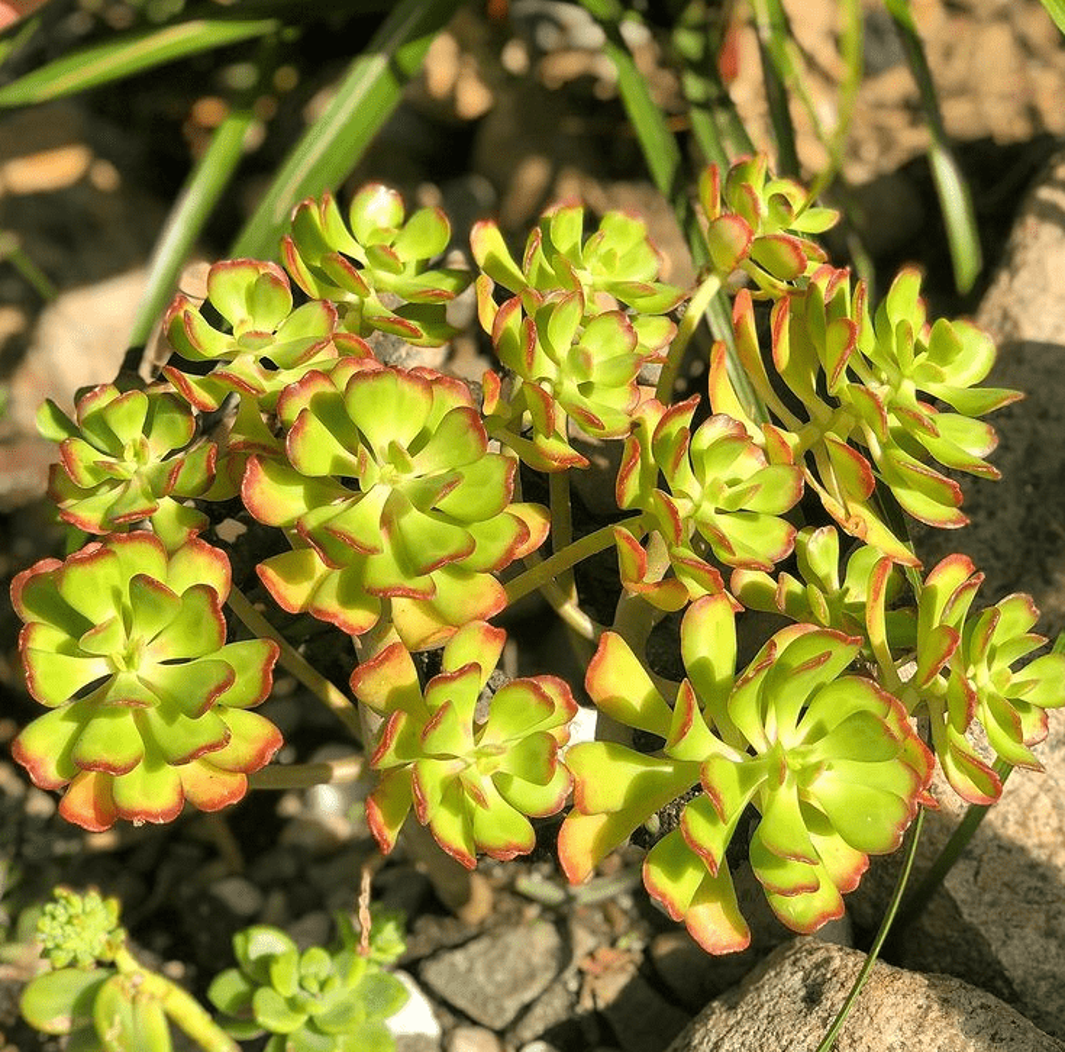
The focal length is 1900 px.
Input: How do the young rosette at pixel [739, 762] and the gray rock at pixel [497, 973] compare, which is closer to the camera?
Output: The young rosette.
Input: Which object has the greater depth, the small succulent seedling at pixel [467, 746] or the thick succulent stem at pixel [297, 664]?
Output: The thick succulent stem.
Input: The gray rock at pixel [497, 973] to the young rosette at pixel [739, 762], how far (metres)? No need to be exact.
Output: Approx. 0.16 m.
